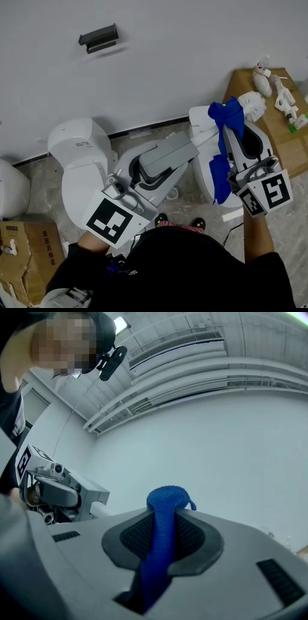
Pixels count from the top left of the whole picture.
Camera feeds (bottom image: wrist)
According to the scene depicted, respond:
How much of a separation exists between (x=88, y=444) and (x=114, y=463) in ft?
4.80

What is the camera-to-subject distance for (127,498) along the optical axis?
0.98 m

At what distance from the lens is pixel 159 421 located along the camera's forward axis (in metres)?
1.25

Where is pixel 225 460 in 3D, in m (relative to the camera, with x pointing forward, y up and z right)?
(0.616, 0.045, 0.590)

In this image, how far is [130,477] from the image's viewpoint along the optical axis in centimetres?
108.2

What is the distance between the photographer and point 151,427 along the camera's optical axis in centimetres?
127.9

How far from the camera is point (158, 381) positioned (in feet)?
3.23

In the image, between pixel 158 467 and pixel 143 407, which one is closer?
pixel 158 467

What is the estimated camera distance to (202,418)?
2.948ft

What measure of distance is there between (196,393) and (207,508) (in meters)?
1.50

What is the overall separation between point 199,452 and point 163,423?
70.5 centimetres

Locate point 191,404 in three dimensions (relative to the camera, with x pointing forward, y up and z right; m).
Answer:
(1.071, 0.881, 0.518)

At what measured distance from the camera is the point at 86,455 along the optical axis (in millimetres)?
2085

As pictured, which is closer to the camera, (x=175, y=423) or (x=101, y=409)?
(x=175, y=423)

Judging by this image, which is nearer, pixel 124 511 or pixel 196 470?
pixel 196 470

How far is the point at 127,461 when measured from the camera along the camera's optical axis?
48.53 inches

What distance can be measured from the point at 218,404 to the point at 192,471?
0.97 m

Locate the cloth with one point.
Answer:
[162, 519]
